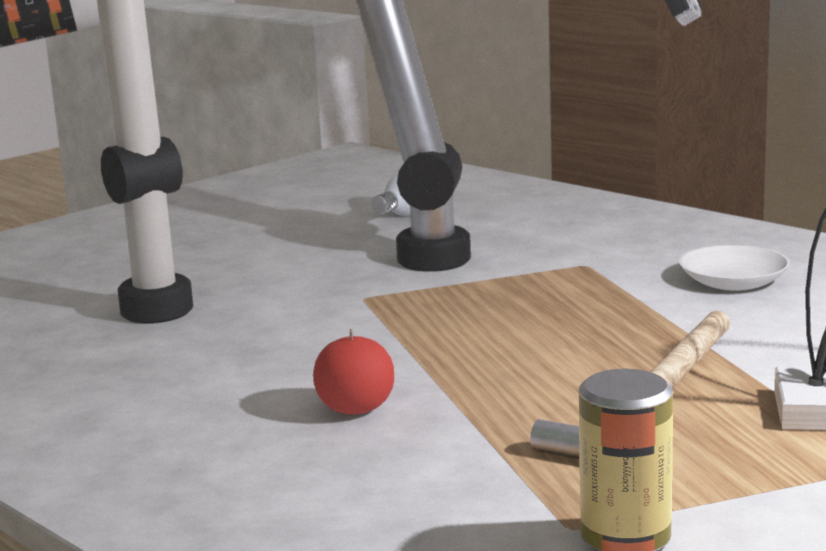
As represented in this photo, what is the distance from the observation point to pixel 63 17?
1798mm

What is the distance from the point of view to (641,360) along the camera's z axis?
4.512 ft

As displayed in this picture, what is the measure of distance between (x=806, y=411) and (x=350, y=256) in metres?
0.689

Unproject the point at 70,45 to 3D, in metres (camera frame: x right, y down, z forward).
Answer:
(-0.689, -0.464, 2.879)

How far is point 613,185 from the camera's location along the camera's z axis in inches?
121.44

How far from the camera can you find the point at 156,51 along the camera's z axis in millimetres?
2667

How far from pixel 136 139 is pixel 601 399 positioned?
694 mm

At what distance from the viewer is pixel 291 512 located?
43.80 inches

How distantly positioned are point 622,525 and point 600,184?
2151 mm

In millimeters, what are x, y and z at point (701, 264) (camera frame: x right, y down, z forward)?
(325, -12, 1610)

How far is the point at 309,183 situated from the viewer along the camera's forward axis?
2.085m

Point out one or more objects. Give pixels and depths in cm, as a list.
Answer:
- can (625, 461): 99.3 cm
- bowl (734, 266): 161.3 cm

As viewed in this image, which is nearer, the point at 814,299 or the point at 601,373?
the point at 601,373

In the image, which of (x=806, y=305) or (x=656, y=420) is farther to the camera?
(x=806, y=305)

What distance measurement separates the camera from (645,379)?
1.017 m

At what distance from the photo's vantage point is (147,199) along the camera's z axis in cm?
151.4

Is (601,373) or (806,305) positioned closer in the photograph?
(601,373)

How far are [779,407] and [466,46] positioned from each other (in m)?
4.267
